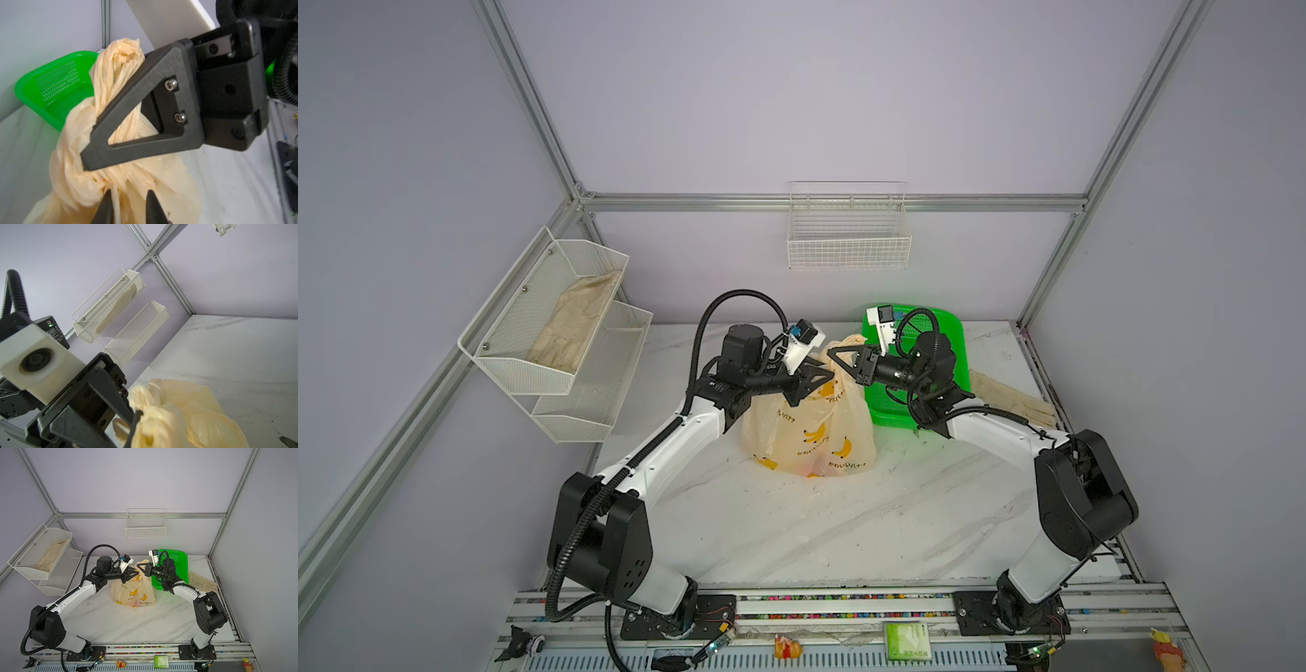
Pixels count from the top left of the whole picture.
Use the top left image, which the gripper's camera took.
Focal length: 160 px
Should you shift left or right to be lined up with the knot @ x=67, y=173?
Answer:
left
